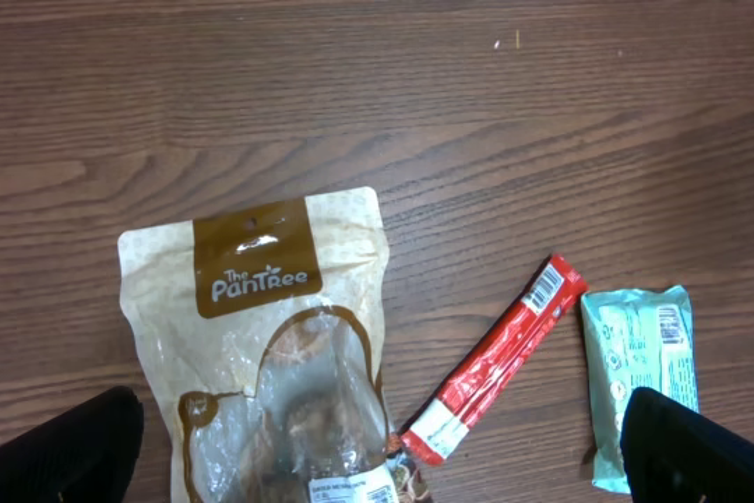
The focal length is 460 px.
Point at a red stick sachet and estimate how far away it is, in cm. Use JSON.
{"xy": [478, 379], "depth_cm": 28.7}
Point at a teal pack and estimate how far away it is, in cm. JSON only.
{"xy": [640, 322], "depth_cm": 29.6}
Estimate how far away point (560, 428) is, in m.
0.303
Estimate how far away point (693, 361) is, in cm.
29.9
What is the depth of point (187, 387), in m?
0.256
